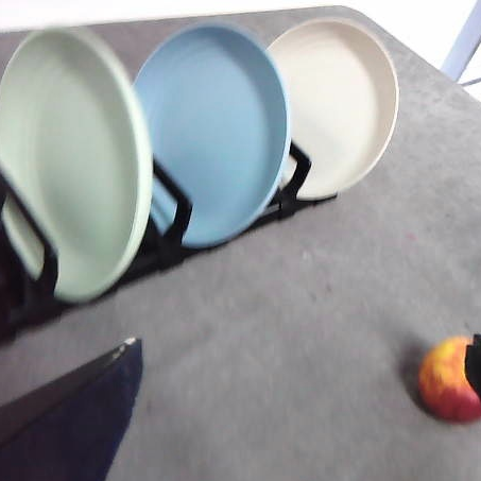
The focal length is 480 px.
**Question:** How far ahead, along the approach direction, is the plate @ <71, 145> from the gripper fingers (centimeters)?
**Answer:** 29.7

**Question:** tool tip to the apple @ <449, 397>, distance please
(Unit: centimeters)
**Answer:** 32.6

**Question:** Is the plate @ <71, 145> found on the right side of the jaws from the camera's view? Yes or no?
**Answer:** no

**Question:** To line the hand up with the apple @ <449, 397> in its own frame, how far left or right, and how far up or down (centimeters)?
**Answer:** 12.3 right and 19.0 down

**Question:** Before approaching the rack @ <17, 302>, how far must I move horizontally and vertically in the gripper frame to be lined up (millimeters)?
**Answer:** 230 left and 98 down

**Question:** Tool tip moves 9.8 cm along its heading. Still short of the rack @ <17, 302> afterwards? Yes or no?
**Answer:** yes

